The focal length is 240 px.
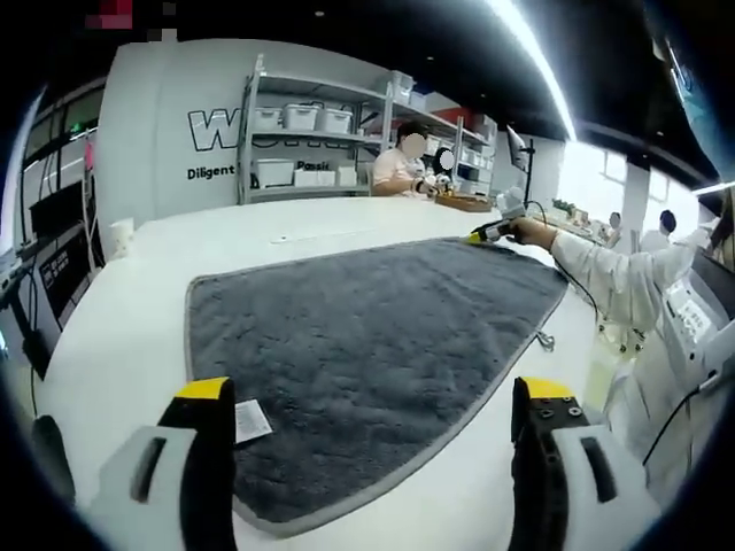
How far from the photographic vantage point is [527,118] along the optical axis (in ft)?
12.241

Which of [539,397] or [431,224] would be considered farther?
[431,224]

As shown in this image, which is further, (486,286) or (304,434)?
(486,286)

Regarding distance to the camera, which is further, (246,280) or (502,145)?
(502,145)

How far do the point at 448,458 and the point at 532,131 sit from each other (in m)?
6.237

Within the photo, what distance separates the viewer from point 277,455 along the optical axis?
4.48 inches

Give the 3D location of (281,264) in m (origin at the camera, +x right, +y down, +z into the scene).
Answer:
(-0.147, -0.017, 0.380)

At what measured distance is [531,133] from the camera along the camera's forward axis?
3.947m

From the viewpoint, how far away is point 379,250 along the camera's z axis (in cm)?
47.7

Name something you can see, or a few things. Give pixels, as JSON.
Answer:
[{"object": "white table", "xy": [126, 333]}]

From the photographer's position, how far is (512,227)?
0.532 m

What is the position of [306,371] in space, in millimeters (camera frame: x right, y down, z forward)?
(-55, 81, 188)

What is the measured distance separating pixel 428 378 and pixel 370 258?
0.891 ft

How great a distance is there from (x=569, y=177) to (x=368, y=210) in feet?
17.939

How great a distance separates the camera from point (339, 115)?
2.030 meters

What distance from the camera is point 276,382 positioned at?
0.555ft

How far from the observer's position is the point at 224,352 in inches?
7.26

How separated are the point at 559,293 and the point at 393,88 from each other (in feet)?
9.585
